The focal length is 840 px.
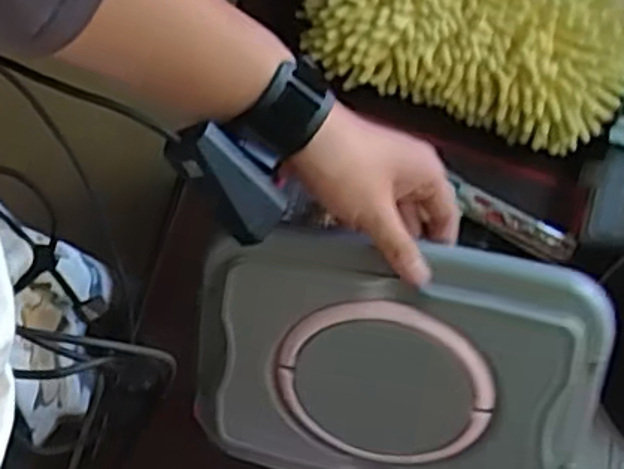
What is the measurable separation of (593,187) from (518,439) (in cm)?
25.6

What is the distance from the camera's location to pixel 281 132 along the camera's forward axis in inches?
17.48

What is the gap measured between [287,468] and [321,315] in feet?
0.406

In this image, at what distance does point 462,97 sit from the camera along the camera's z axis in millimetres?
687

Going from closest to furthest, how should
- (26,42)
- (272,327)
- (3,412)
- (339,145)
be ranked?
(26,42)
(3,412)
(339,145)
(272,327)

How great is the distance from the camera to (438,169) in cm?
49.5

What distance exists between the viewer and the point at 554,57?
67.9 cm

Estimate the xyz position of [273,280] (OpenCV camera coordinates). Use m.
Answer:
(-0.024, 0.028, 0.520)

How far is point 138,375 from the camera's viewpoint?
19.92 inches

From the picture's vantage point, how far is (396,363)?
2.518ft

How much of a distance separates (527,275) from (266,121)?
0.602ft

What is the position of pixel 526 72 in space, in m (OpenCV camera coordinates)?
(0.164, -0.125, 0.673)

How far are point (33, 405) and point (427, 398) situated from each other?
14.58 inches

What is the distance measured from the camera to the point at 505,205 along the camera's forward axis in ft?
2.310

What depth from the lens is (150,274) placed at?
2.349ft

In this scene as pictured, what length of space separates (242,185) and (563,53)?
352 millimetres

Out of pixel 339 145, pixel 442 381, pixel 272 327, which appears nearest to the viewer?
pixel 339 145

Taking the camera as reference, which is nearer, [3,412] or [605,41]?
[3,412]

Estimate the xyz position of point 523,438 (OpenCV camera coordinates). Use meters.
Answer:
(0.129, 0.126, 0.528)

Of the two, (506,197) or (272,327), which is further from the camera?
(506,197)

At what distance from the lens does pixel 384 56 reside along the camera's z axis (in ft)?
2.228

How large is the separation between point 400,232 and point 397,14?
0.833ft

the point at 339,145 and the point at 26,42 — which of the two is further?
the point at 339,145
